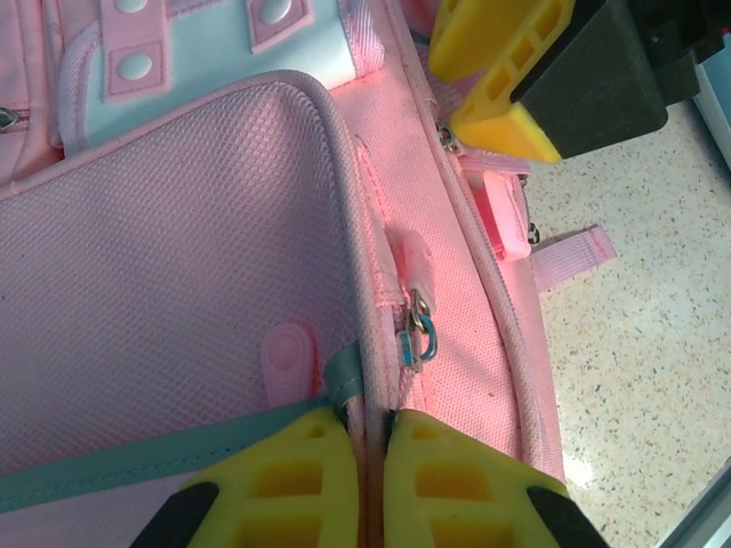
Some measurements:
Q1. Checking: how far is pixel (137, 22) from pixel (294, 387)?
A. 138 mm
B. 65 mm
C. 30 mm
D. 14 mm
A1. A. 138 mm

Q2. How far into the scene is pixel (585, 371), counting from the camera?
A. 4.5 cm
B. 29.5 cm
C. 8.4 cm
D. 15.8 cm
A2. B. 29.5 cm

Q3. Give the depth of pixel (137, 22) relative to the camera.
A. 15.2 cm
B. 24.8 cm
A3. A. 15.2 cm

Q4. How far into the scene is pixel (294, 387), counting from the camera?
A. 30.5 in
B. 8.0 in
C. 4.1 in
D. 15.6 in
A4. C. 4.1 in

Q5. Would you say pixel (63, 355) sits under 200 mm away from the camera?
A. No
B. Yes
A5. B. Yes

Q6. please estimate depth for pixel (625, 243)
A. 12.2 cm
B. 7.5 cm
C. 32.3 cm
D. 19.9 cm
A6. C. 32.3 cm

